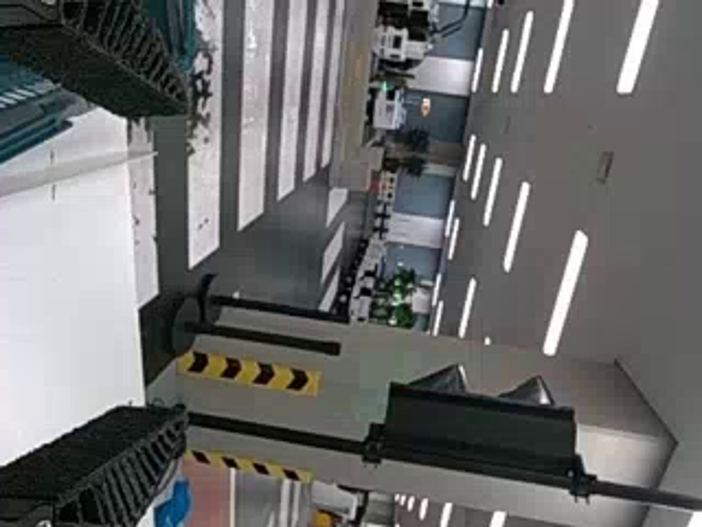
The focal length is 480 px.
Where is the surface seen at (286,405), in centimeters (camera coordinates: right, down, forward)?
(-36.5, 80.4, 271.7)

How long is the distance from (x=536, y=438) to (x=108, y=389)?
1.571 m

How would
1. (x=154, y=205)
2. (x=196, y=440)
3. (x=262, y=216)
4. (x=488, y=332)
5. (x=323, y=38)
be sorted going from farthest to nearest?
1. (x=488, y=332)
2. (x=323, y=38)
3. (x=262, y=216)
4. (x=196, y=440)
5. (x=154, y=205)

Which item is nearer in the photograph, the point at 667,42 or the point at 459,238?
the point at 667,42

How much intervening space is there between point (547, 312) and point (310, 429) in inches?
116.68

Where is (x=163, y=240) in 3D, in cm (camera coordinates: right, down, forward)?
(-90.0, -11.1, 231.9)

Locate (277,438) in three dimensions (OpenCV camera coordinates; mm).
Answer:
(-275, 656, 1798)

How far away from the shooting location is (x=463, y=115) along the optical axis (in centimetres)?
1415.6

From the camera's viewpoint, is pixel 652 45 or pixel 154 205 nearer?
pixel 154 205

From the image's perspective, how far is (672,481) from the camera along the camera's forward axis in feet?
7.824

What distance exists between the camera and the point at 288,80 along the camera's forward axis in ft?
12.926

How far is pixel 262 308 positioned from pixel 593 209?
113.64 inches

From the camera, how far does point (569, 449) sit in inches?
68.54

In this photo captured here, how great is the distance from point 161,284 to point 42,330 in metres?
1.926

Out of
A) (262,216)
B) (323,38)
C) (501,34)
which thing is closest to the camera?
(262,216)

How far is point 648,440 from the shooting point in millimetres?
2429

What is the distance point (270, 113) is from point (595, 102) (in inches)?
115.93

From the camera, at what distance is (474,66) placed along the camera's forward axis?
1375.7cm

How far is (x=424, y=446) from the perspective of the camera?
1.794 m

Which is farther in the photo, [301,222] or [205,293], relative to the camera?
[301,222]

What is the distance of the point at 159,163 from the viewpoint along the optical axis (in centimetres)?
217.9

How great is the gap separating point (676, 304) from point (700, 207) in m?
0.545

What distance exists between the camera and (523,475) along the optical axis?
1.700m
